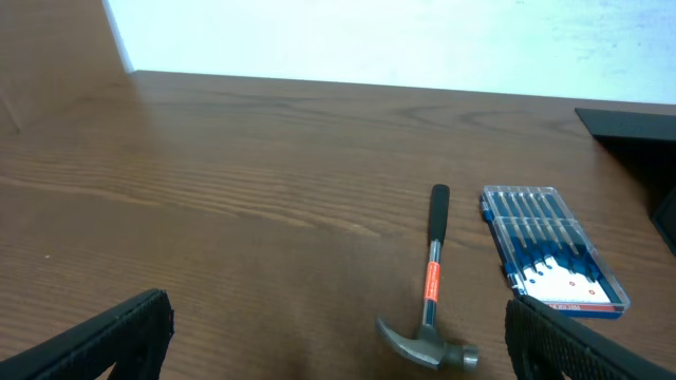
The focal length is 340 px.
Relative to the spot at pixel column 248, row 271, the spot at pixel column 547, row 165 is further back by 11.1 centimeters.
Between the spot at pixel column 302, row 359 and the spot at pixel column 37, row 197, the one that lies farther from the camera is the spot at pixel column 37, row 197.
Comparing how far the spot at pixel column 231, row 231 and the spot at pixel column 107, row 110 are from the camera, the nearer is the spot at pixel column 231, row 231.
The distance from the spot at pixel column 302, row 359 to the spot at pixel column 231, row 231 is 14.1 centimeters.
